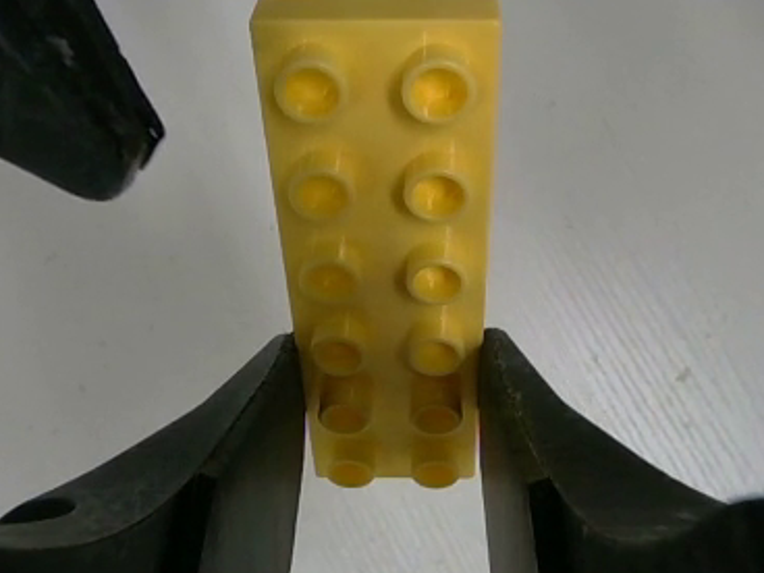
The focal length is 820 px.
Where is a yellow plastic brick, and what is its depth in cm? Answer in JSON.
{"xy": [374, 82], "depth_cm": 10.4}
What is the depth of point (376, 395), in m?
0.137
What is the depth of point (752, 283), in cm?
34.8
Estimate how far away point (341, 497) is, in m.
0.336
